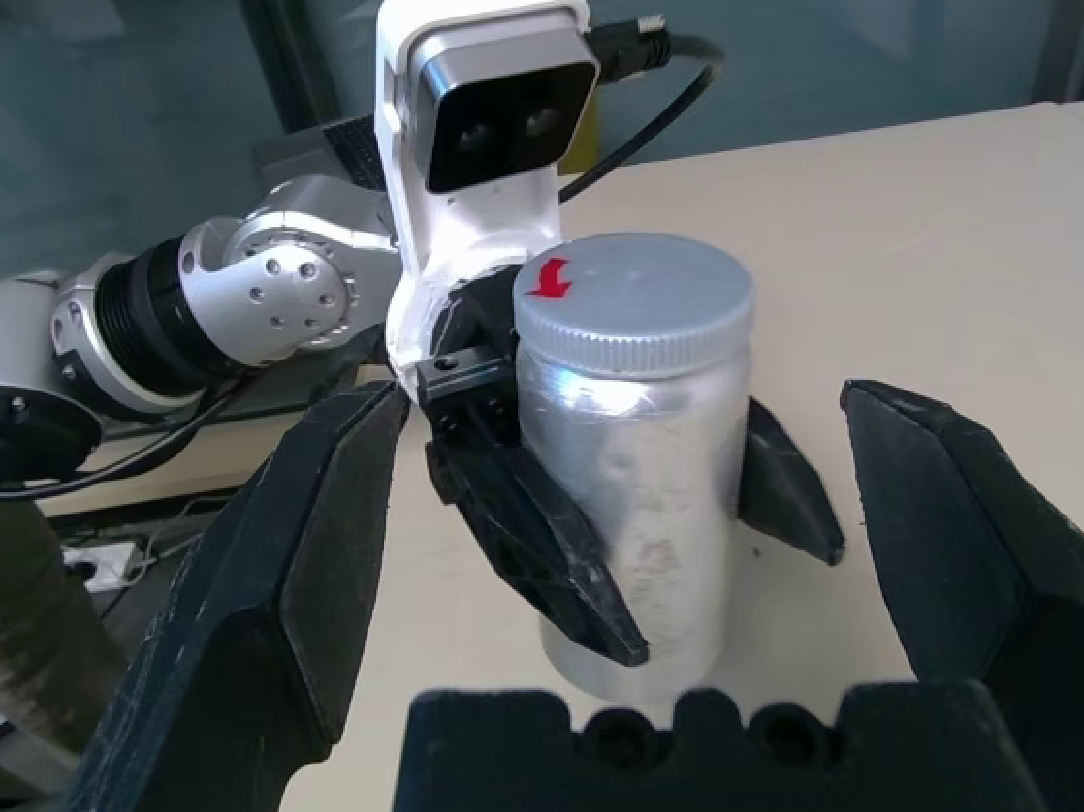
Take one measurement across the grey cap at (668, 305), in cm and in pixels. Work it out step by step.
True span: about 4.7 cm
Edge pixels: (514, 305), (753, 305)
Span in pixels = 753 - 514 = 239 px
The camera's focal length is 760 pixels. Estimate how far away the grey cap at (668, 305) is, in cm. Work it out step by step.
Depth = focal length * true span / span in pixels = 760 * 4.7 / 239 = 14.9 cm
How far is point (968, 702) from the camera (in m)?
0.060
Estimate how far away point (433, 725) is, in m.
0.061
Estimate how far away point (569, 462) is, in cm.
15.7
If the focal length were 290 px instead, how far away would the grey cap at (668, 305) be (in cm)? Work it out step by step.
Depth = focal length * true span / span in pixels = 290 * 4.7 / 239 = 5.7 cm
